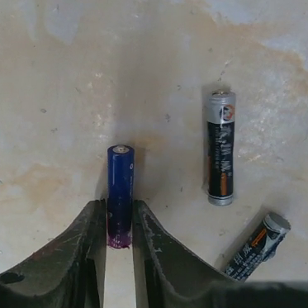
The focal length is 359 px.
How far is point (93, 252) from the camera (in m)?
0.090
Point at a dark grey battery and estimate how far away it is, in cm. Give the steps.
Pixel: (220, 149)
Endpoints: (219, 90), (219, 205)
Size in pixels = 205 - 90 = 115 px
Real size: about 4.3 cm
Distance from the camera = focal length * real size / size in pixels = 359 * 4.3 / 115 = 13.4 cm
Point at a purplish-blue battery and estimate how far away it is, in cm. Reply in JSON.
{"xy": [120, 175], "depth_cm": 13.7}
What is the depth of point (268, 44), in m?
0.119
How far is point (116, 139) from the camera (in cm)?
14.0
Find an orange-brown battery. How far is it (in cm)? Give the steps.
Pixel: (257, 246)
Endpoints: (247, 240), (270, 257)
Size in pixels = sqrt((270 - 247)^2 + (257 - 240)^2) = 29 px
Real size: about 1.1 cm
Distance from the camera = focal length * real size / size in pixels = 359 * 1.1 / 29 = 13.6 cm
